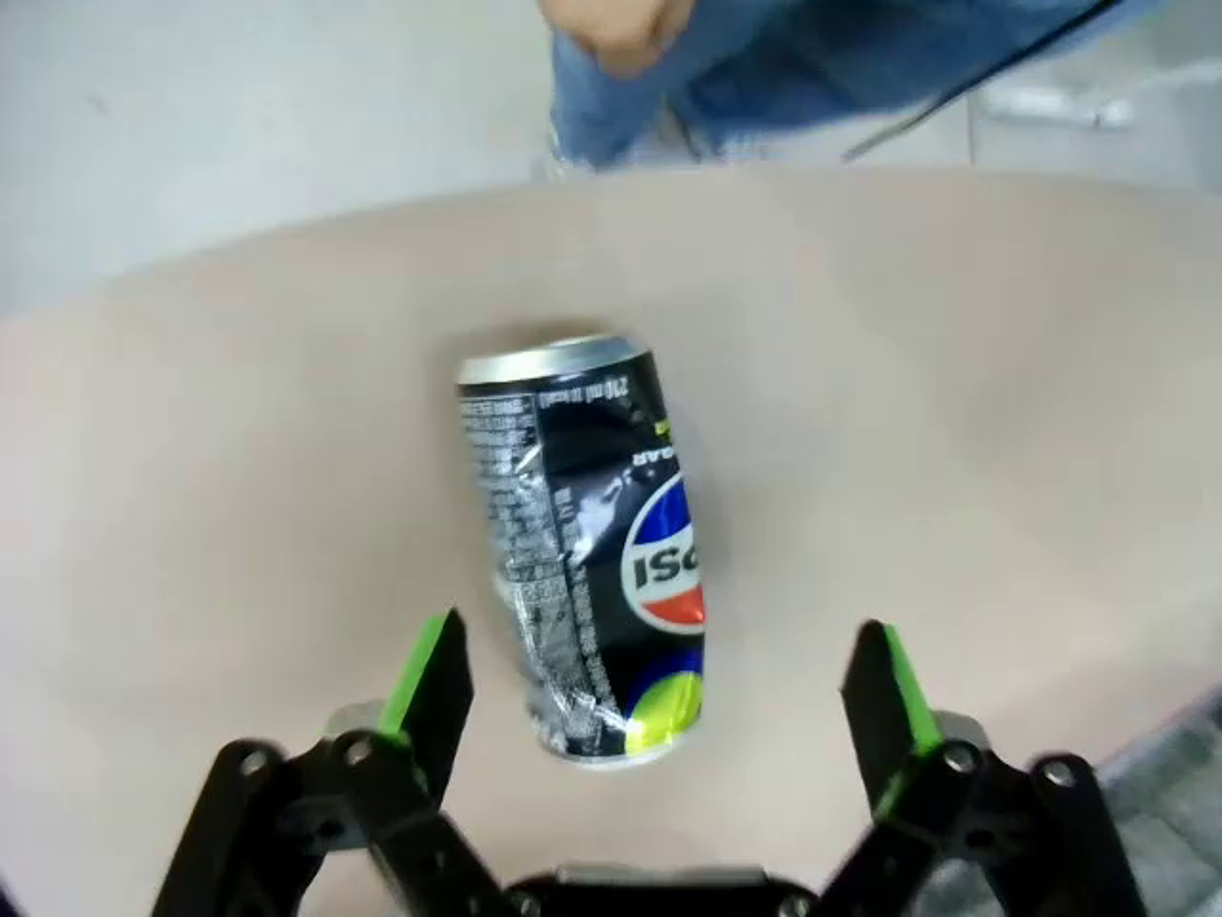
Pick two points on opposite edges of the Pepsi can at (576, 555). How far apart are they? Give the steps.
Actual size ≈ 5.5 cm
Edge pixels: (490, 573), (694, 531)
Size in pixels = √((694 - 490)² + (573 - 531)²) = 208 px
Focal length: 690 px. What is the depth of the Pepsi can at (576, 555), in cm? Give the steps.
Distance = focal length · actual size / size in pixels = 690 · 5.5 / 208 = 18.2 cm
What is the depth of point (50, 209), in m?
0.825
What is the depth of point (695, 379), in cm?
21.1
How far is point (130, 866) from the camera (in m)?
0.219
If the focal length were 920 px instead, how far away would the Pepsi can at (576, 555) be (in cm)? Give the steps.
Distance = focal length · actual size / size in pixels = 920 · 5.5 / 208 = 24.3 cm
